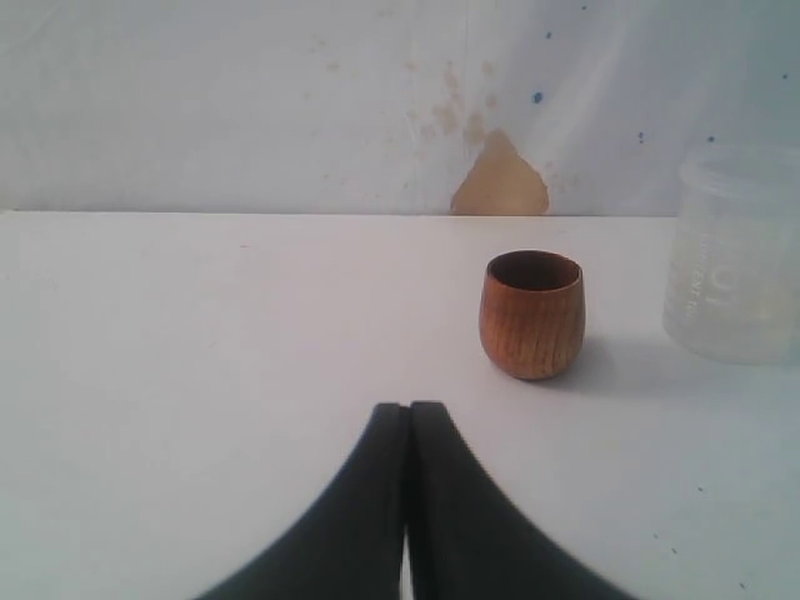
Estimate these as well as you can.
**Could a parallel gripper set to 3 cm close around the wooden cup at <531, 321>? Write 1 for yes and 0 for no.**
0

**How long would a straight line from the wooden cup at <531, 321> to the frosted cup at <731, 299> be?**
Approximately 15.4 cm

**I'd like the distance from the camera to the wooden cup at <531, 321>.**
Approximately 41.6 cm

